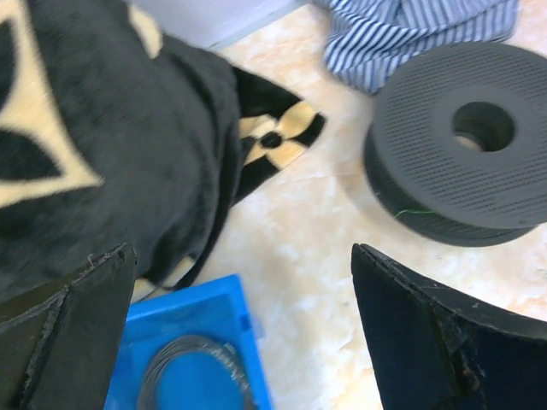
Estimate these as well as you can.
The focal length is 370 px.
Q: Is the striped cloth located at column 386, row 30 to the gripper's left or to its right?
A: right
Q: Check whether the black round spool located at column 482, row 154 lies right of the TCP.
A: yes
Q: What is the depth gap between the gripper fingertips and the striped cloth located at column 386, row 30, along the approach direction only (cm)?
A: 34.2
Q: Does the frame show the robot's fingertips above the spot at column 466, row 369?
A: yes
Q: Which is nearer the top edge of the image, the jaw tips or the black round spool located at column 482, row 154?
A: the black round spool located at column 482, row 154
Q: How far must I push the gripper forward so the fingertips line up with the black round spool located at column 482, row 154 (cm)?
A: 16.8
